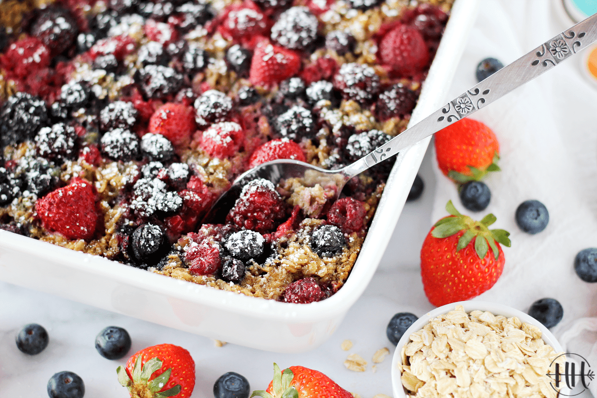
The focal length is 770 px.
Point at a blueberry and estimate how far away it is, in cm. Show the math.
Pixel: (113, 343)
Edge pixels: (95, 346), (130, 340)
Apparent span = √((130 - 95)² + (346 - 340)²) = 36 px
Actual span ≈ 1.6 cm
Depth = focal length × actual span / apparent span = 770 × 1.6 / 36 = 34.2 cm
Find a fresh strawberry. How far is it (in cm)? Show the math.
Pixel: (461, 257)
Edge pixels: (430, 302), (490, 215)
Apparent span = √((490 - 430)² + (302 - 215)²) = 106 px
Actual span ≈ 4.6 cm
Depth = focal length × actual span / apparent span = 770 × 4.6 / 106 = 33.4 cm
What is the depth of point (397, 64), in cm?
36.8
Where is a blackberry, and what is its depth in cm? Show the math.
Pixel: (55, 29)
Edge pixels: (40, 14), (71, 44)
Apparent span = √((71 - 40)² + (44 - 14)²) = 43 px
Actual span ≈ 2.2 cm
Depth = focal length × actual span / apparent span = 770 × 2.2 / 43 = 39.4 cm
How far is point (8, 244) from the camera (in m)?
0.300
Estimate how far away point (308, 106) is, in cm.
35.9
